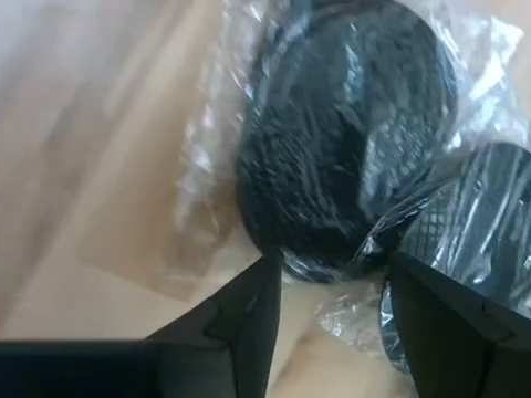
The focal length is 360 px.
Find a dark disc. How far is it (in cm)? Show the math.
Pixel: (353, 98)
Endpoints: (251, 85), (415, 178)
Span in the image = sqrt((415 - 251)^2 + (178 - 85)^2) = 189 px
Real span ≈ 6.5 cm
Distance = focal length * real span / span in the image = 360 * 6.5 / 189 = 12.4 cm
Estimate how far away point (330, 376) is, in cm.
14.4
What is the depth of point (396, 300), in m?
0.097
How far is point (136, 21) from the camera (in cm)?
9.8
